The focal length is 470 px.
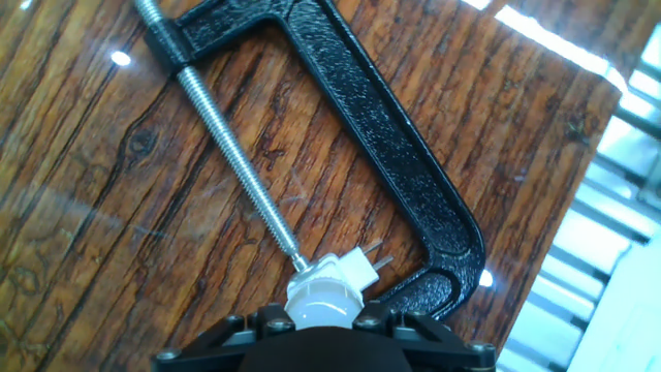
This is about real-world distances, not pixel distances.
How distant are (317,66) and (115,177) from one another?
17.9 cm

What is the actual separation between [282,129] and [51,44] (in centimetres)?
19.3

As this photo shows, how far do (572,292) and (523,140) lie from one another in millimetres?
122

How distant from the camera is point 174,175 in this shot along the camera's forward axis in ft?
1.189

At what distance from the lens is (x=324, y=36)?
0.351m

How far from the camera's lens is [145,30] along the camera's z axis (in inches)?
14.35

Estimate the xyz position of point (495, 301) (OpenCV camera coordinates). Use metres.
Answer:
(0.123, 0.091, 0.357)

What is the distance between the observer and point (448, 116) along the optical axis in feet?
1.181

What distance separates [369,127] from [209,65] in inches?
5.27

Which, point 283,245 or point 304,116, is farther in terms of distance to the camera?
point 304,116

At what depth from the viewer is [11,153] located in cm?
36.5

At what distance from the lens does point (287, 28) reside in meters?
0.345

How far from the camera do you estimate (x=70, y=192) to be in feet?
1.192

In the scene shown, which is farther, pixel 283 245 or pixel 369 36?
pixel 369 36

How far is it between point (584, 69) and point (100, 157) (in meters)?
0.378

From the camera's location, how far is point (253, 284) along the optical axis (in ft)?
1.181

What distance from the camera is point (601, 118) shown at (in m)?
0.358

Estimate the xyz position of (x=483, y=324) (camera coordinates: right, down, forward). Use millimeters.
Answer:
(114, 109, 357)

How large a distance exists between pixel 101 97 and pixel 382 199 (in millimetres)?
232

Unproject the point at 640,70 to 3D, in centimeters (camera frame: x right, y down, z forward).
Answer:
(23.5, -8.5, 35.8)
